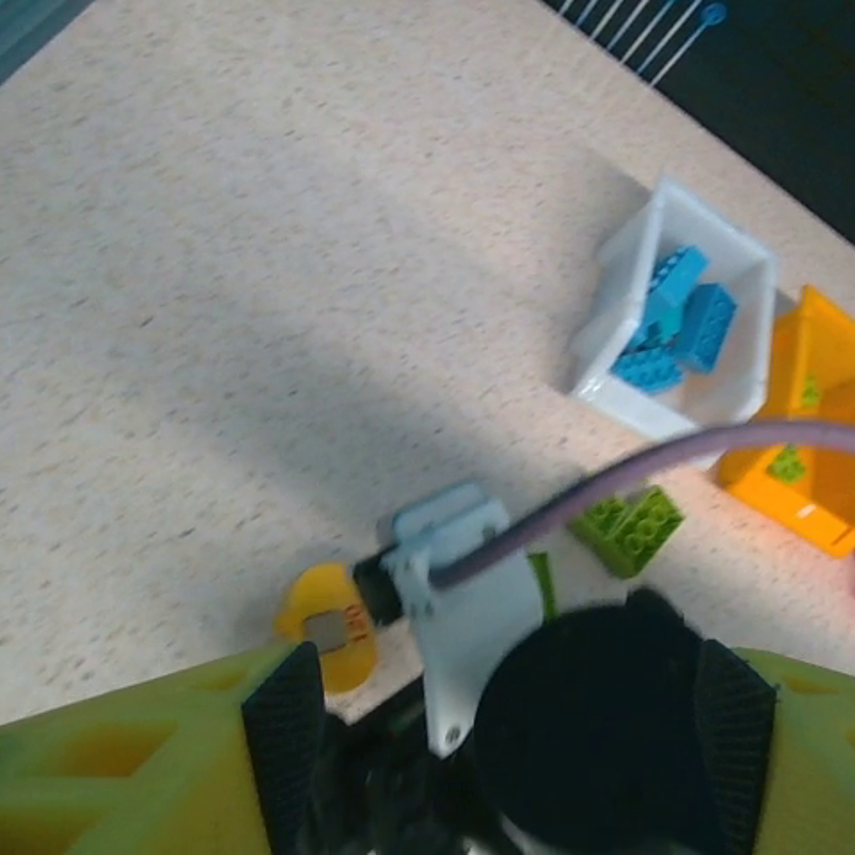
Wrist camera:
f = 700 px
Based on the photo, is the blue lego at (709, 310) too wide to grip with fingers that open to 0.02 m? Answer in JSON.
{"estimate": true}
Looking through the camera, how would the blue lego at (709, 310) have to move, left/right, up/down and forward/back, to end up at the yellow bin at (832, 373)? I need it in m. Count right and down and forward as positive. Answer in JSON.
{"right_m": 0.134, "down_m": 0.040, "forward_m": 0.085}
